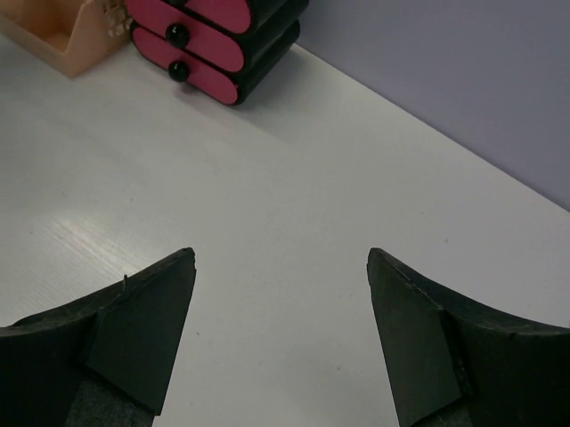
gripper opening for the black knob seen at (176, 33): 29 millimetres
